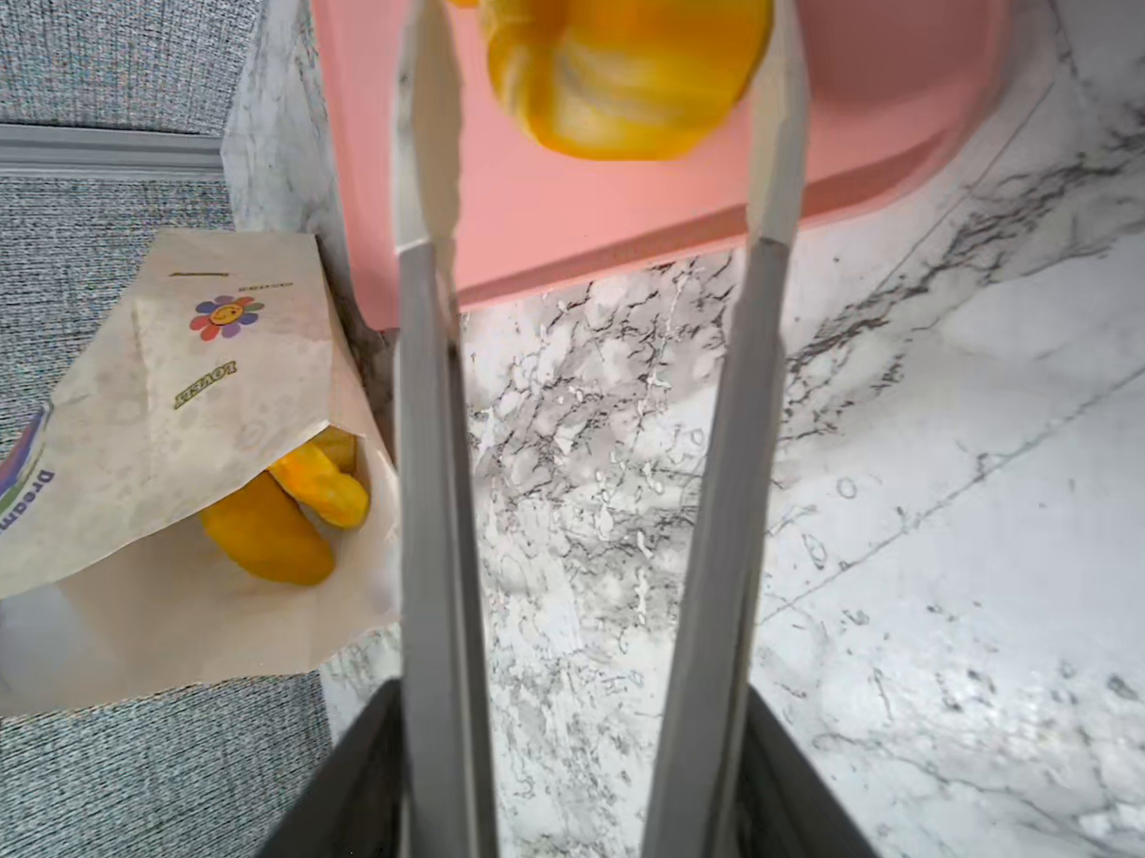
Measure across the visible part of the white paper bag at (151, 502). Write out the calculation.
Real span: about 21.1 cm
Edges: (119, 300), (180, 686)
Span in the image = sqrt((180 - 119)^2 + (686 - 300)^2) = 391 px
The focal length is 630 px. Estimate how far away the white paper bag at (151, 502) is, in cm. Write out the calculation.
Depth = focal length * real span / span in the image = 630 * 21.1 / 391 = 34.0 cm
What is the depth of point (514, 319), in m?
0.300
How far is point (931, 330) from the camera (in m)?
0.153
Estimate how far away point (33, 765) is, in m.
0.626
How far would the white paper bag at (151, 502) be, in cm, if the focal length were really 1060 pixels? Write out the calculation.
Depth = focal length * real span / span in the image = 1060 * 21.1 / 391 = 57.2 cm
